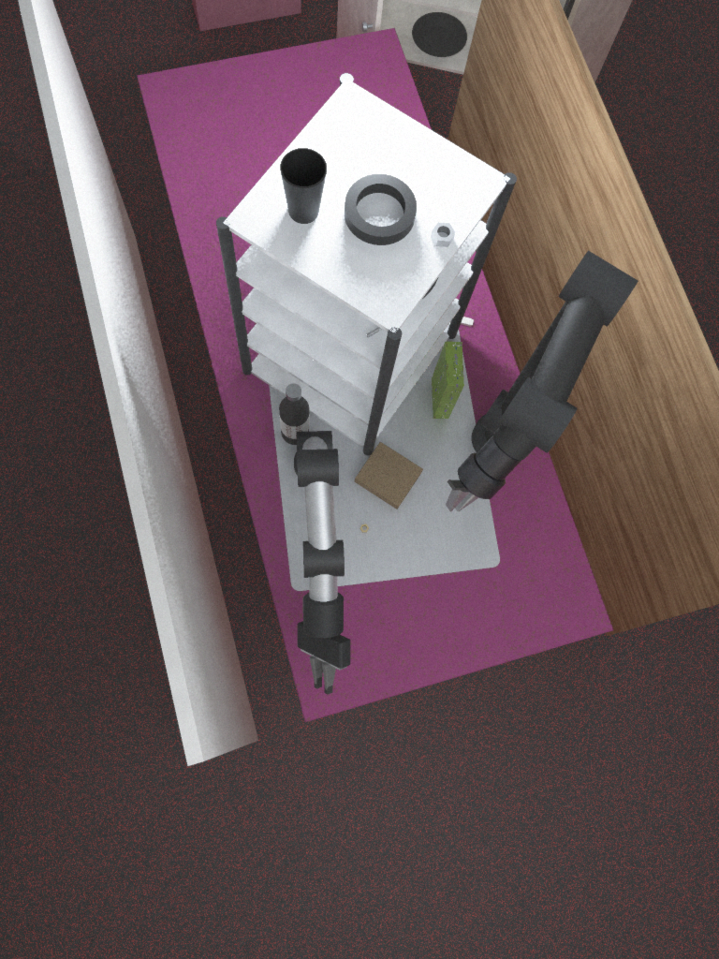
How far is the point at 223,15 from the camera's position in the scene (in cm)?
284.0

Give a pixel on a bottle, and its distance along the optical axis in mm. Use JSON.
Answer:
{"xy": [293, 414], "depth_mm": 1628}

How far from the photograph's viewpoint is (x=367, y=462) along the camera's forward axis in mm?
1749

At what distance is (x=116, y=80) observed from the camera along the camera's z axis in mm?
2803

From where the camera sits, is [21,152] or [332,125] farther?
[21,152]

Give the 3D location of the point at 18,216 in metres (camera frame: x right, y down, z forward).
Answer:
(-1.079, -0.831, 2.636)

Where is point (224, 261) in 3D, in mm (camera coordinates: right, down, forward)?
(-223, -359, 1375)

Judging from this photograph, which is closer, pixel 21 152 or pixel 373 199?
pixel 373 199

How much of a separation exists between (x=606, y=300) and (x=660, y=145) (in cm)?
192.3

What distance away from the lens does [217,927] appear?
6.924 ft

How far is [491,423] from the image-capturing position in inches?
65.40

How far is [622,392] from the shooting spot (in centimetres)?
191.6

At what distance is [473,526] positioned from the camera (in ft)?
5.755

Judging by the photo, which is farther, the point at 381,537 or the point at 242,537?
the point at 242,537

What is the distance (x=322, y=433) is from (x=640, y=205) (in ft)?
2.547

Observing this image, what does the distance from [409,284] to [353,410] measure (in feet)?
1.383

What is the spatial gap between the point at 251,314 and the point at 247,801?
133.0 centimetres

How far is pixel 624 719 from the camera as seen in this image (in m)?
2.318
